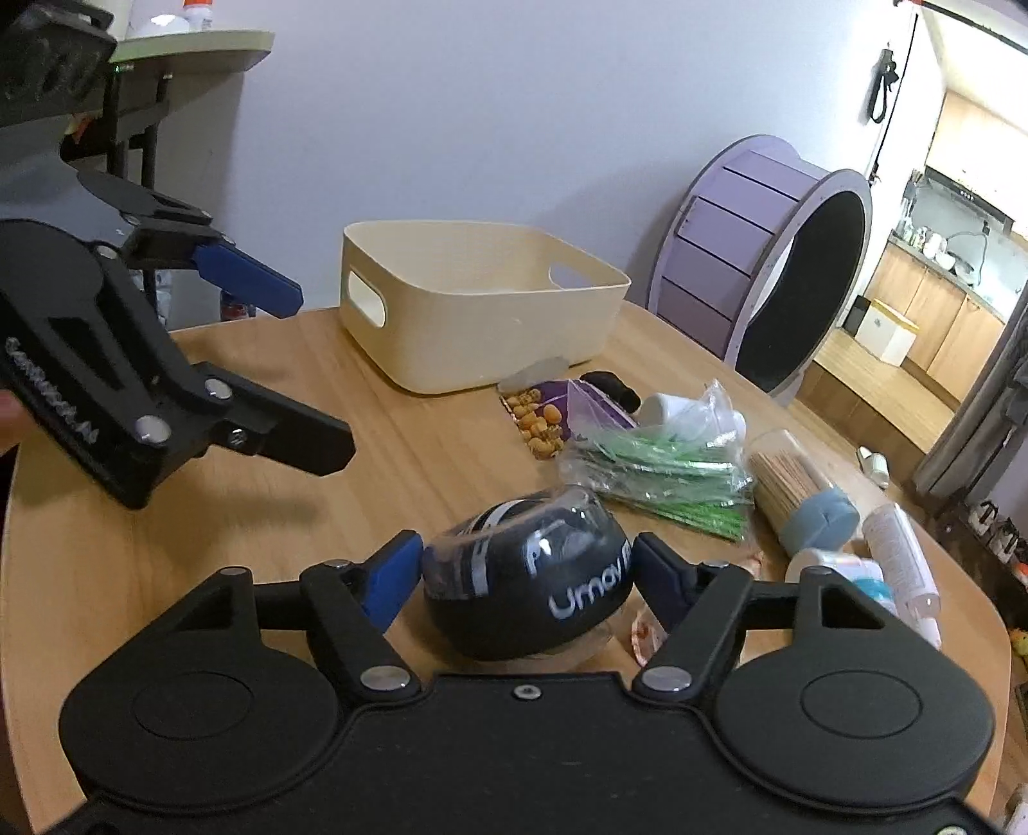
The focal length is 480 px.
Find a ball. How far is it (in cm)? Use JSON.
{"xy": [532, 578], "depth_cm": 11.8}
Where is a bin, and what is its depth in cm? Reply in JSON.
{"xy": [475, 302], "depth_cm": 25.2}
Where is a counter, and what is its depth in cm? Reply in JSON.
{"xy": [451, 462], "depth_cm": 25.0}
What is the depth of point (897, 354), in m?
2.40
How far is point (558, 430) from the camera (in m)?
0.28
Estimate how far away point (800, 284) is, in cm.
148.6
